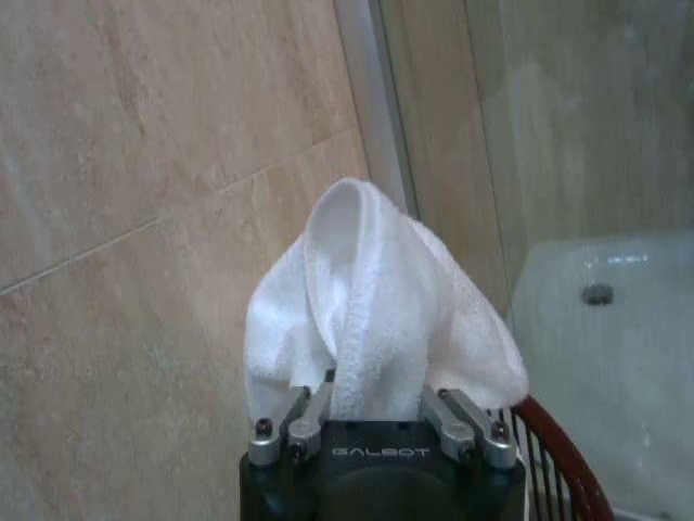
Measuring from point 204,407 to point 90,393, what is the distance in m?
0.075

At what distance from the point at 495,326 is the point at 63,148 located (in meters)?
0.264

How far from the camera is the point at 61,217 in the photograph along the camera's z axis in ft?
0.660

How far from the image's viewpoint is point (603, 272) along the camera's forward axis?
36.1cm

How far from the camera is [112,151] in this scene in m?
0.222

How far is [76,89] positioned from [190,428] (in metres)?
0.179

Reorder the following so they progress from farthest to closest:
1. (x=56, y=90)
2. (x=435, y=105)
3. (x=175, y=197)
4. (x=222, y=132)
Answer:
1. (x=435, y=105)
2. (x=222, y=132)
3. (x=175, y=197)
4. (x=56, y=90)

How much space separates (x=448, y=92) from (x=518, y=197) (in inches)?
4.57

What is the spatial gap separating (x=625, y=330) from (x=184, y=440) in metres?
0.421

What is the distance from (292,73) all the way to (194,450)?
0.263 metres

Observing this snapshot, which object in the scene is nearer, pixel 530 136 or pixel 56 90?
pixel 56 90

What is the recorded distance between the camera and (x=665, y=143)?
314 mm

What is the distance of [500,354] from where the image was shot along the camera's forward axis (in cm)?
21.1

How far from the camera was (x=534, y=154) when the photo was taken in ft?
1.224

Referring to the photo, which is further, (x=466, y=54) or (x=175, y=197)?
(x=466, y=54)

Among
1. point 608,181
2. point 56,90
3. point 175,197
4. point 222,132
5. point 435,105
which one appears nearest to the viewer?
point 56,90

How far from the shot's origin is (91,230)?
0.696ft

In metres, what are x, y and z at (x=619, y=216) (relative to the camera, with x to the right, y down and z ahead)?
(0.262, -0.034, 0.342)

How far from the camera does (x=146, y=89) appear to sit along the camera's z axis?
0.239 m

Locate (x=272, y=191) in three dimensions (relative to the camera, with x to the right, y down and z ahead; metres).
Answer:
(-0.070, -0.049, 0.321)

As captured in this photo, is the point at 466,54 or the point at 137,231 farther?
the point at 466,54

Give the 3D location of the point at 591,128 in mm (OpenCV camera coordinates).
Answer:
(239, -100, 350)

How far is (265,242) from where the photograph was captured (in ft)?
1.028
